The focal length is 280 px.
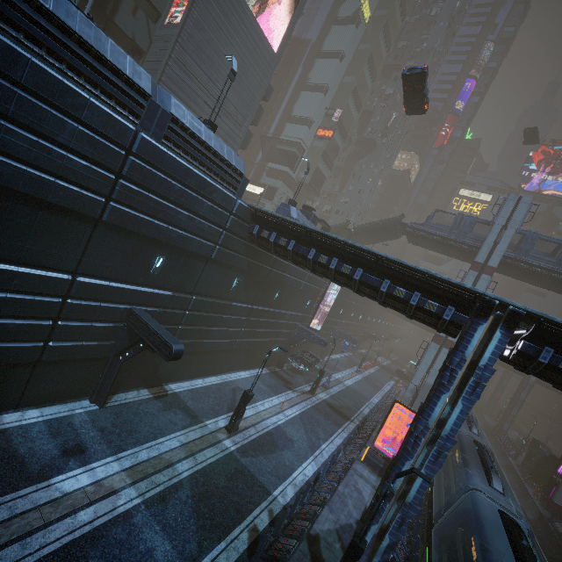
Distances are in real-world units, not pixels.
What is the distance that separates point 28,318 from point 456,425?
53.4 feet

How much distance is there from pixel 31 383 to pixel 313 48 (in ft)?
202

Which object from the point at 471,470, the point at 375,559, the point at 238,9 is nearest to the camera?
the point at 375,559

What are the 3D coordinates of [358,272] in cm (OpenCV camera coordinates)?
(365, -39, 1320)

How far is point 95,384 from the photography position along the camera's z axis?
44.3 feet

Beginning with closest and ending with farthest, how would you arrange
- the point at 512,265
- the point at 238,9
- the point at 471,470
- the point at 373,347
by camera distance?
the point at 471,470 → the point at 238,9 → the point at 512,265 → the point at 373,347

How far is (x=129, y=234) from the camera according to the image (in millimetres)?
11812

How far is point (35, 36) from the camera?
306 inches

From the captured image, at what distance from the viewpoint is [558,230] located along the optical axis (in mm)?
79750

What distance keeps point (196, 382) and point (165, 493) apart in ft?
28.0

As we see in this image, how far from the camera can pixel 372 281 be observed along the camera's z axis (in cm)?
1295

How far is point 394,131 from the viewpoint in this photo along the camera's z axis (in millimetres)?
62750

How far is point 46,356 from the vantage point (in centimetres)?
1104

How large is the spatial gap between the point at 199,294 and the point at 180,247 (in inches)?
152

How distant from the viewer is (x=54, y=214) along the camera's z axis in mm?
9562

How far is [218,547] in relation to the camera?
9750mm

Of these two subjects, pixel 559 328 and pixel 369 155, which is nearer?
pixel 559 328

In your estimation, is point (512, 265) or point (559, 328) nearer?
point (559, 328)

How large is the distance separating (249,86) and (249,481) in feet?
99.3

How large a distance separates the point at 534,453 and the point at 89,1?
5953 cm

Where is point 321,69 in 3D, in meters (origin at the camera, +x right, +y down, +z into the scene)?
(6.99, -36.17, 48.12)

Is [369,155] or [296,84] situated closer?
[296,84]

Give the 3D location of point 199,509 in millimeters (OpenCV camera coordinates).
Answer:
(-3103, 8738, 10734)
